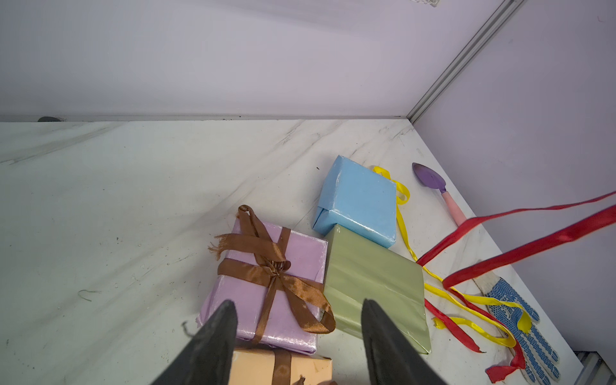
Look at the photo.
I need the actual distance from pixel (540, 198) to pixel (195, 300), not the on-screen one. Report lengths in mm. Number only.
803
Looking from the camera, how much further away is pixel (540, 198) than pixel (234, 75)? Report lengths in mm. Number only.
98
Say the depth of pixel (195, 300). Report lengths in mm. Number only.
304
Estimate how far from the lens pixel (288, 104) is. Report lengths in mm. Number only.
564
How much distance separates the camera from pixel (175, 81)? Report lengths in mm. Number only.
417
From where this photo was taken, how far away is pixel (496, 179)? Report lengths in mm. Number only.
625
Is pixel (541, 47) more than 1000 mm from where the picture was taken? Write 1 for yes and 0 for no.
0
